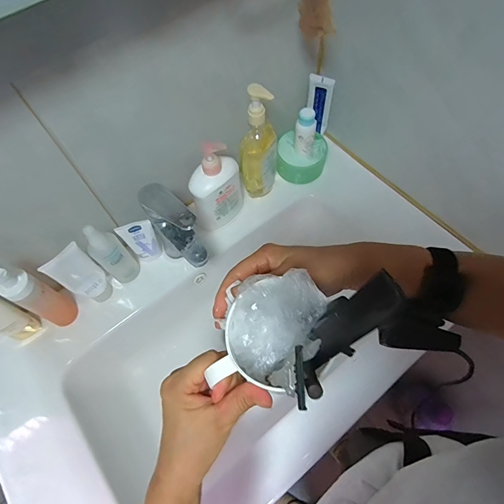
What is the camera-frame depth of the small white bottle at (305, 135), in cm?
63.9
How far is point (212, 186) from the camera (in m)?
0.577
